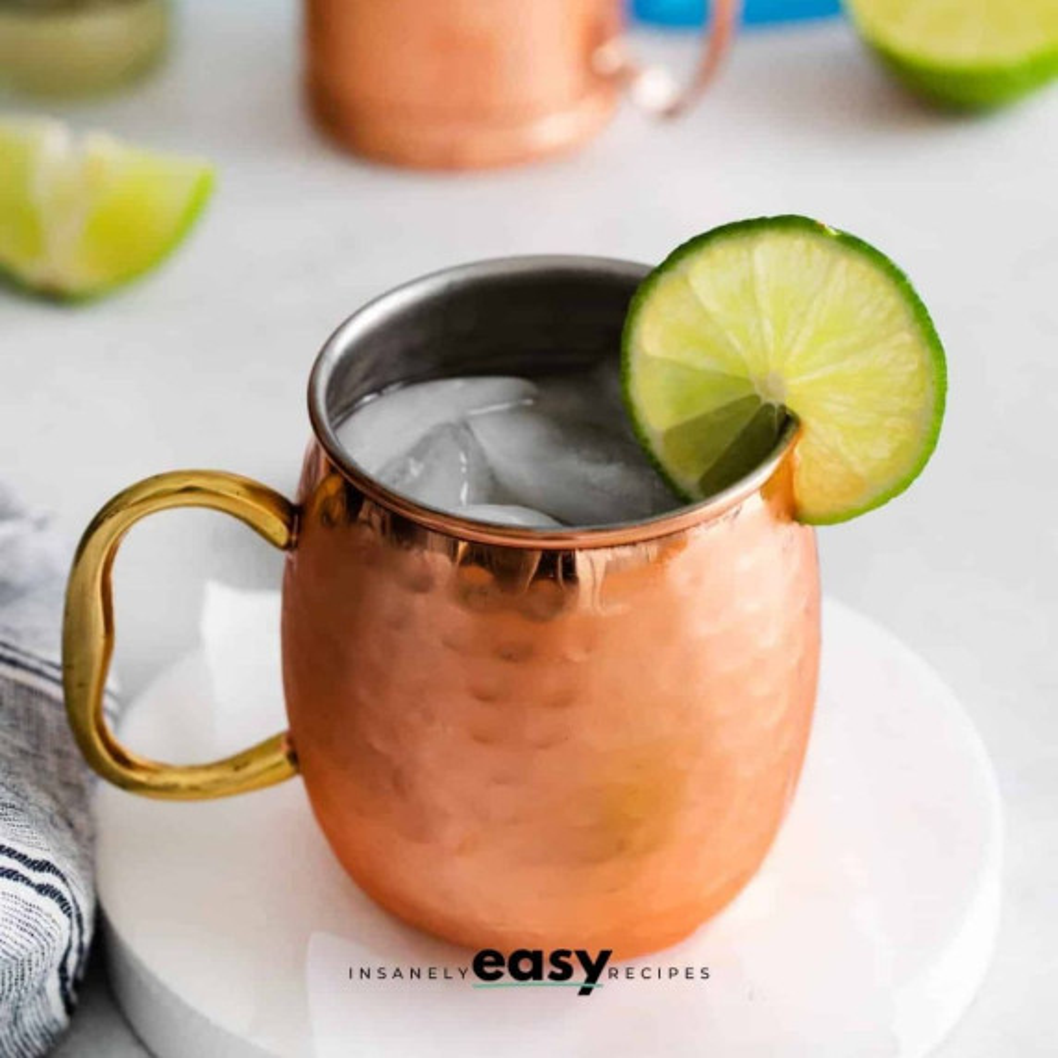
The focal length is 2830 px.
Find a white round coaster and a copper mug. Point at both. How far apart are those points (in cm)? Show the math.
White round coaster: pixel (770, 959), depth ~ 49.1 cm
Copper mug: pixel (507, 652), depth ~ 45.3 cm
Offset in the image plane ~ 7.1 cm
Depth offset = 49.1 - 45.3 = 3.8 cm
Distance = sqrt(offset in the image plane**2 + depth offset**2) = sqrt(7.1**2 + 3.8**2) = 8.1 cm
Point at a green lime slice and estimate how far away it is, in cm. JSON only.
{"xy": [783, 365], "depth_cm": 46.7}
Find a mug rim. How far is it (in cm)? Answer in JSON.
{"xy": [483, 528], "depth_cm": 44.5}
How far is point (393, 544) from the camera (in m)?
0.455
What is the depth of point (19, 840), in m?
0.492
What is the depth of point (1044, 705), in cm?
58.1
